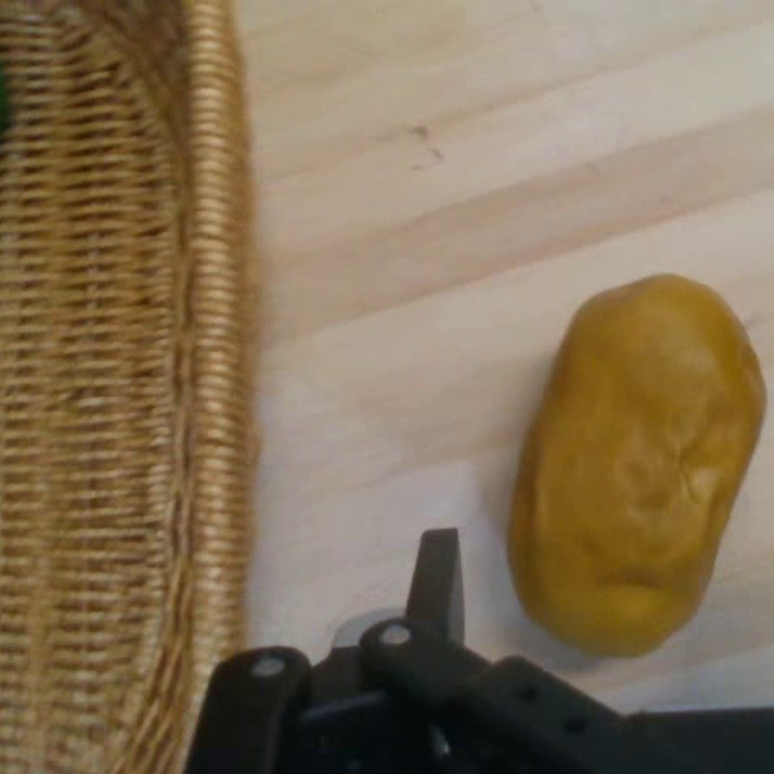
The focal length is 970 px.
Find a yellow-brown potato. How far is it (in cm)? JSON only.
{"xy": [644, 434], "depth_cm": 22.2}
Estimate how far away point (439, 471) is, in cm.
27.4
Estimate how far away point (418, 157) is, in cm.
28.6
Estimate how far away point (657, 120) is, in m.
0.280
